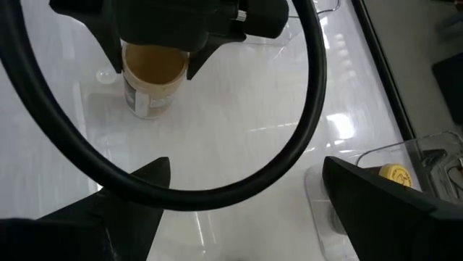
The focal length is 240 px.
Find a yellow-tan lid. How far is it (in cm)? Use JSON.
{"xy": [393, 171], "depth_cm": 29.2}
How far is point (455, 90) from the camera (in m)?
2.034
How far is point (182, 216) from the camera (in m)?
0.295
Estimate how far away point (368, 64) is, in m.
0.502
